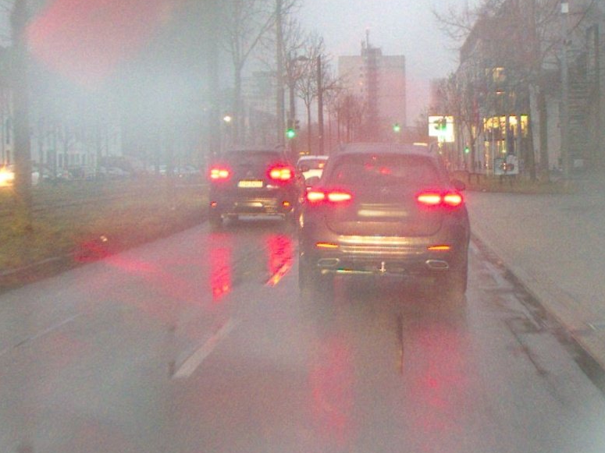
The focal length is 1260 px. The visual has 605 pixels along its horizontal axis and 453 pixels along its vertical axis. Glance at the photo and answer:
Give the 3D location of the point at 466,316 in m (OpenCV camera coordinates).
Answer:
(1.67, 0.87, 12.81)

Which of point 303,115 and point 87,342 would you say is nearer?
point 87,342

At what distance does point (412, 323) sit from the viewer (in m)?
12.8

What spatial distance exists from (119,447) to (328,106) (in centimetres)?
647

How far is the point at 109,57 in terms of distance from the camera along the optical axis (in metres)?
72.8

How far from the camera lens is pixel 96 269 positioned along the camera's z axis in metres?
17.0

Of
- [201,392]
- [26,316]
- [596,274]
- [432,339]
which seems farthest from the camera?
[596,274]

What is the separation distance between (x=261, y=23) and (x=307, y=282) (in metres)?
33.8

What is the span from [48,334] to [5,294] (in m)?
3.23

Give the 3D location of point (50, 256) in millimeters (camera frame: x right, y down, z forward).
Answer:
(-3371, 383, 17433)

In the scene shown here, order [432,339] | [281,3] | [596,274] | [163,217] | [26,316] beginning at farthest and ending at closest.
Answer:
[281,3], [163,217], [596,274], [432,339], [26,316]

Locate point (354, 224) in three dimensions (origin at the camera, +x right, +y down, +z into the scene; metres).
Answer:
(0.53, -0.02, 12.89)

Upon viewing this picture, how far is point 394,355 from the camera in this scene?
12803 mm

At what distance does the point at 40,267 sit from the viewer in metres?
16.2

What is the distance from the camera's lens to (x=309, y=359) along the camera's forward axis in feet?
42.0

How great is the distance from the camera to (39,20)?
19865 mm

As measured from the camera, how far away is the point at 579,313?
11.8 m

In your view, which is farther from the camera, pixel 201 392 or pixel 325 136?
pixel 325 136

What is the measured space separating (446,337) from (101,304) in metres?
3.49

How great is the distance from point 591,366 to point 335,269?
175 inches

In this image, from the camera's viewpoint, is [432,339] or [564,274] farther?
[564,274]

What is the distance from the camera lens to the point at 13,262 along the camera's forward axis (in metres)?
16.0

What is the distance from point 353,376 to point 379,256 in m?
1.19
